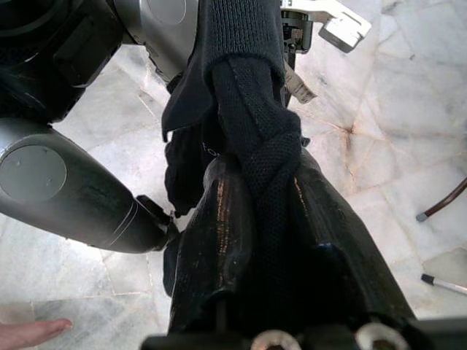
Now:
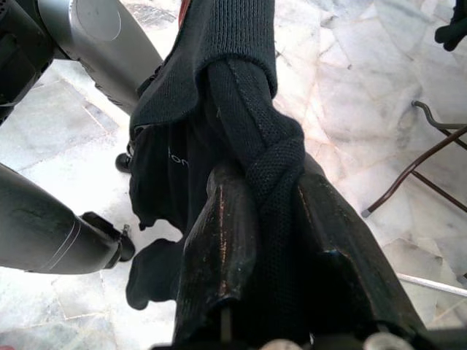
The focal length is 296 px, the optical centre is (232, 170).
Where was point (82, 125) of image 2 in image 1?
[135, 113]
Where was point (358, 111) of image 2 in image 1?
[419, 106]
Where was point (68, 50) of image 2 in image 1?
[136, 34]
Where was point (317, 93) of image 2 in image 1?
[374, 86]
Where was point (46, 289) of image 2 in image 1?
[98, 265]
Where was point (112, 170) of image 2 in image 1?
[161, 156]
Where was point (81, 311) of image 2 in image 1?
[128, 289]
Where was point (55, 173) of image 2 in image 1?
[109, 158]
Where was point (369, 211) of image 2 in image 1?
[426, 215]
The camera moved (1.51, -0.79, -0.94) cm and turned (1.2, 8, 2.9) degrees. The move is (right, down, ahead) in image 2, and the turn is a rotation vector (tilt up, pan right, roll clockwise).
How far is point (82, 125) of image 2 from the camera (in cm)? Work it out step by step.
Same point in image 1: (135, 113)
Lens distortion: small
Corrected for the turn = (135, 113) rotated by (-1.2, -8, -2.9) degrees = (84, 123)
Disparity in x = 84 - 82 = 2 px, too small to triangulate
Depth by eye ≈ 91.3 cm
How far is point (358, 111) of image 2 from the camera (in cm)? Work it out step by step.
Same point in image 1: (419, 106)
Lens distortion: small
Corrected for the turn = (419, 106) rotated by (-1.2, -8, -2.9) degrees = (362, 109)
Disparity in x = 362 - 358 = 4 px, too small to triangulate
Depth by eye ≈ 118.0 cm
